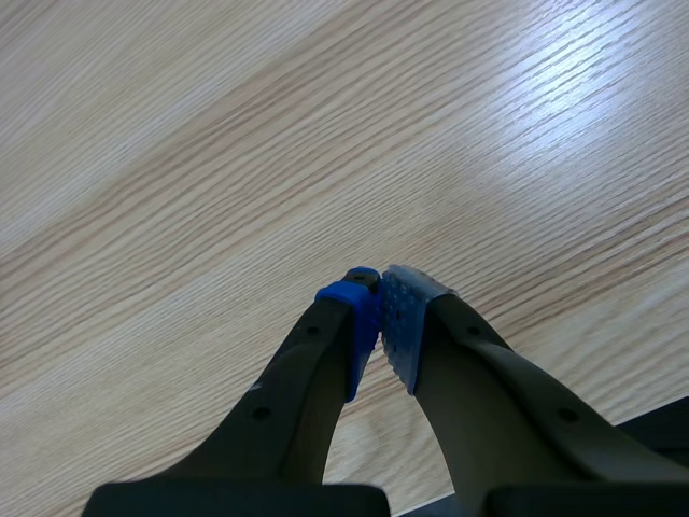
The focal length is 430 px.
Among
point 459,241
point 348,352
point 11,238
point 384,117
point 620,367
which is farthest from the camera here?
point 11,238

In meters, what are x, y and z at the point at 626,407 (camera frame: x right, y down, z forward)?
(0.087, 0.044, 0.131)

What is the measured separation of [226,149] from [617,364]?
185mm

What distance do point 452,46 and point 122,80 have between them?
19.0 centimetres

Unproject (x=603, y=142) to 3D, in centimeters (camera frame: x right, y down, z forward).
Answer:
(8.9, -4.4, 14.7)

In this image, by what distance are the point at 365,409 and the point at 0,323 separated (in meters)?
0.224

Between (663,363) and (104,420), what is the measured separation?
23.1 centimetres

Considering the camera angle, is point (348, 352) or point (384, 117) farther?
point (384, 117)

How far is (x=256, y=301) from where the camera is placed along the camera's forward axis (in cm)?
18.4

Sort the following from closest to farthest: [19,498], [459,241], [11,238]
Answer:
[459,241], [19,498], [11,238]

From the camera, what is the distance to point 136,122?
0.233m

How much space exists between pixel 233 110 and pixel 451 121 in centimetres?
10.9

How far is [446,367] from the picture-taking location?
0.275ft

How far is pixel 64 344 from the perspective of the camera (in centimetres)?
22.0

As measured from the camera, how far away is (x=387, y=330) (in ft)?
0.346

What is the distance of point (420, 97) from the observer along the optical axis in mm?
175

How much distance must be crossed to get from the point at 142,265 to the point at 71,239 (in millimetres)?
58

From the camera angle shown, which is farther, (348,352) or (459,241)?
(459,241)

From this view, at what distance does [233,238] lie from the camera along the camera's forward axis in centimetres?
19.5

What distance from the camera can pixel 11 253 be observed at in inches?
9.87

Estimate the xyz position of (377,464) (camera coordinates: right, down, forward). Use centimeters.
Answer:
(1.1, 7.2, 15.4)

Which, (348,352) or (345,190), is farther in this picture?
(345,190)

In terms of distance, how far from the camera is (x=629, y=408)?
131mm
